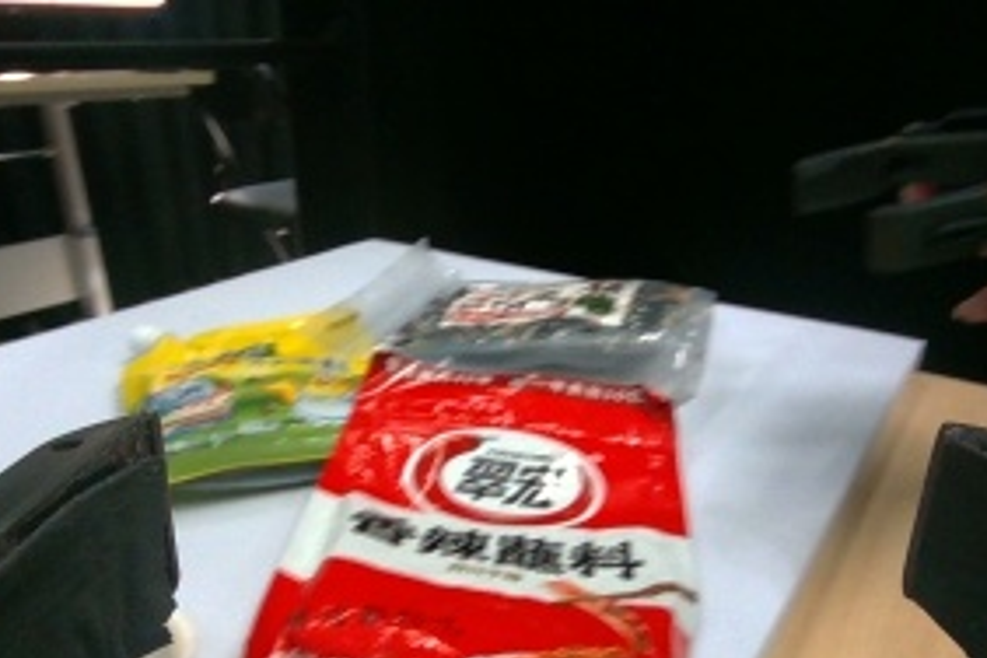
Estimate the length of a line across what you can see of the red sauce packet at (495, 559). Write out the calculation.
Physical span ≈ 14.7 cm
Endpoints: (297, 534), (696, 586)
Span in pixels = √((696 − 297)² + (586 − 534)²) = 402 px
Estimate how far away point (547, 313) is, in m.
0.47
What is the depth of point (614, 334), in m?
0.43
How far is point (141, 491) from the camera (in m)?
0.08
